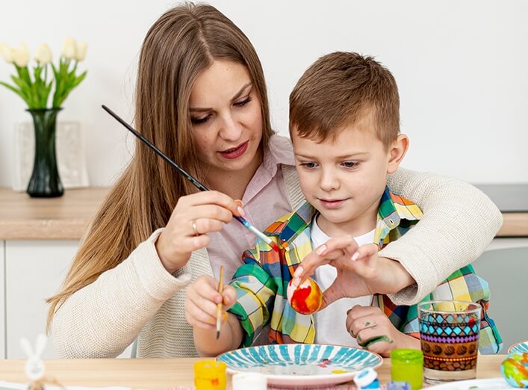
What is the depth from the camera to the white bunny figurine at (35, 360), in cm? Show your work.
Edge pixels: (26, 338), (33, 380)
Physical span across the line of sight: about 4.8 cm
Span in the image = sqrt((33 - 26)^2 + (380 - 338)^2) = 43 px
Focal length: about 1390 px
Distance = focal length * physical span / span in the image = 1390 * 4.8 / 43 = 155.2 cm
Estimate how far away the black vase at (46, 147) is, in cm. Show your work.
Edge pixels: (41, 108), (45, 198)
Physical span across the line of sight: about 21.5 cm
Span in the image = sqrt((45 - 41)^2 + (198 - 108)^2) = 90 px
Distance = focal length * physical span / span in the image = 1390 * 21.5 / 90 = 332.1 cm
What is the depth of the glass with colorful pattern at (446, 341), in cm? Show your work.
Edge pixels: (449, 300), (449, 381)
Physical span across the line of sight: about 10.2 cm
Span in the image = 381 - 300 = 81 px
Distance = focal length * physical span / span in the image = 1390 * 10.2 / 81 = 175.0 cm
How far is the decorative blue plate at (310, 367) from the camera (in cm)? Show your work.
Edge pixels: (218, 360), (383, 360)
Physical span across the line of sight: about 22.0 cm
Span in the image = 383 - 218 = 165 px
Distance = focal length * physical span / span in the image = 1390 * 22.0 / 165 = 185.3 cm
